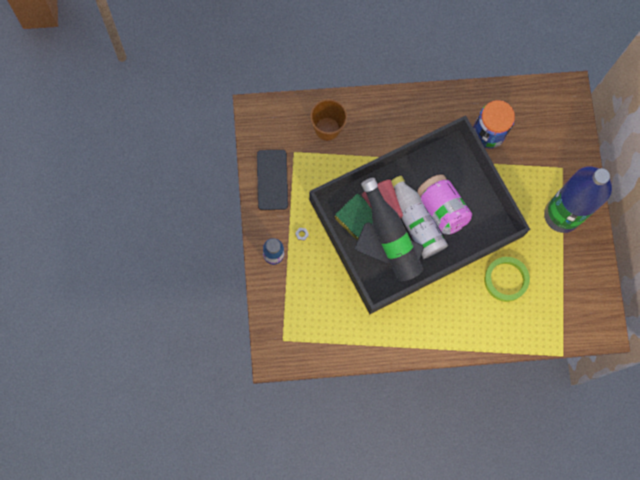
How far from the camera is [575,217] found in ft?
7.542

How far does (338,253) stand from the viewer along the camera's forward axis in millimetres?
2381

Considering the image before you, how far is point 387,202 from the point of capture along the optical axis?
7.676 ft

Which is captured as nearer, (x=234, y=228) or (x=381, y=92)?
(x=381, y=92)

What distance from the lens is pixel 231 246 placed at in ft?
10.394

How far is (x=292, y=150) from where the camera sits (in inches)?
96.78

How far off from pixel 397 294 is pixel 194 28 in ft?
4.588

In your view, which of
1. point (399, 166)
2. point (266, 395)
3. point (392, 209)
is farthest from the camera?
point (266, 395)

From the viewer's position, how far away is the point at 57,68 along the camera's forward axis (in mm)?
3278

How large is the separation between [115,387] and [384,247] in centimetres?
113.7

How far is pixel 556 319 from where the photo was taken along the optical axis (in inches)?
93.99

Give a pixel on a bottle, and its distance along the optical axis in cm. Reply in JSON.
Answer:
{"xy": [273, 251], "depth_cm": 230.4}

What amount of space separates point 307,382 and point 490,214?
90.9 cm

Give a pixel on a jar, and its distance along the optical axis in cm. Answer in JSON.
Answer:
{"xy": [494, 123], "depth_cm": 236.2}

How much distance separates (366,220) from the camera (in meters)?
2.387

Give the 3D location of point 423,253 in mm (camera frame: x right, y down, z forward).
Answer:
(231, 30, 2366)

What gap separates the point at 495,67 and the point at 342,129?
1030mm

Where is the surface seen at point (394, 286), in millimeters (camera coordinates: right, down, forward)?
(168, 105, 2389)

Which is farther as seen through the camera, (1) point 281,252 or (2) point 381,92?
(2) point 381,92
